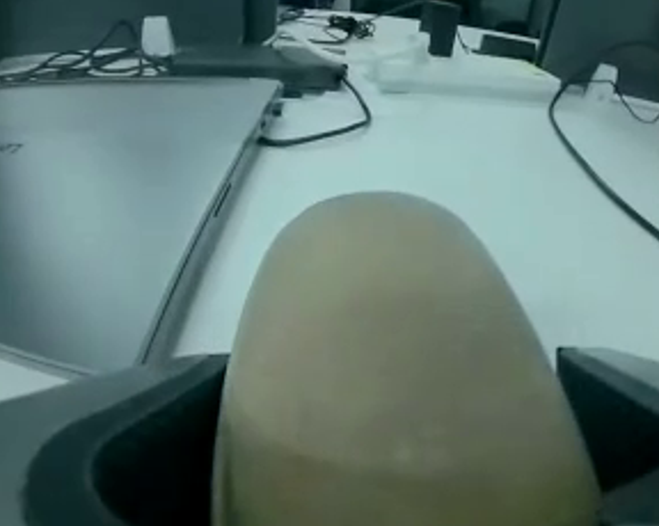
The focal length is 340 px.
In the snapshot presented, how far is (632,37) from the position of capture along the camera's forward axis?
0.972 ft

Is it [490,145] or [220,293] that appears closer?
[220,293]

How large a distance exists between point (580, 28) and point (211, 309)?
51.9 centimetres

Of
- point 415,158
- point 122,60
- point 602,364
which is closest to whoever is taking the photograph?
point 602,364

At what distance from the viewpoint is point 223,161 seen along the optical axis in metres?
0.199

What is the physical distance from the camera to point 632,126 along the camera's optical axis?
31.6 centimetres

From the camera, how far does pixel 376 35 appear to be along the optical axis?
0.578 meters

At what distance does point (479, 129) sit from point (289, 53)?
0.739 ft

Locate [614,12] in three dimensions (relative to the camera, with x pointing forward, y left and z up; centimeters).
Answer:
(27.8, -37.3, 32.1)

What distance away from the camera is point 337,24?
1.634 ft

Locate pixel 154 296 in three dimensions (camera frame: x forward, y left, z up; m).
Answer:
(0.137, 0.069, -0.015)

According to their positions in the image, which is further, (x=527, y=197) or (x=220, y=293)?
(x=527, y=197)

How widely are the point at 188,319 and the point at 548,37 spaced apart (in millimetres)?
507

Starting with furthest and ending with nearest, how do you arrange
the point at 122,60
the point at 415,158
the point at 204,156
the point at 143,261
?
the point at 122,60 > the point at 415,158 > the point at 204,156 > the point at 143,261

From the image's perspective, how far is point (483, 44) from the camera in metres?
0.415

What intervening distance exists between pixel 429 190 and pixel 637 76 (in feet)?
1.540

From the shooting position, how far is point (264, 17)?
36.6 centimetres

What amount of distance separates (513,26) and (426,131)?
1.038 metres

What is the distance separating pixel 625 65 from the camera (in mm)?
328

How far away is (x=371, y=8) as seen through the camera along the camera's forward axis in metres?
1.544

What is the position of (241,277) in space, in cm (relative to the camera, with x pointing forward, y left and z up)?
(16.3, 4.0, -0.7)

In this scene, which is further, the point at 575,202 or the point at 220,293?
the point at 575,202

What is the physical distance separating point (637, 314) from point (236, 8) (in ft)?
1.563
